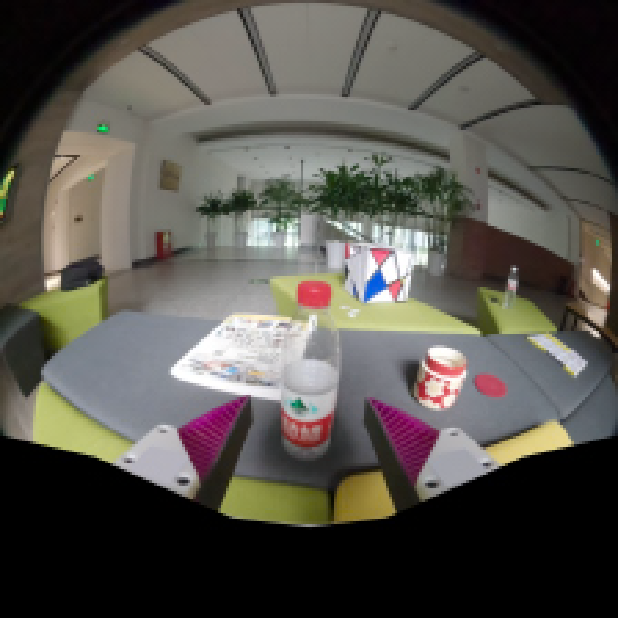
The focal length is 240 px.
Straight-line distance, the small bottle located at (313, 351) to the red coaster located at (486, 384): 0.451 m.
A gripper closing on the small bottle located at (313, 351) needs an opening of about 0.055 m.
For the small bottle located at (313, 351) versus the red coaster located at (486, 384), closer to the camera is the small bottle.
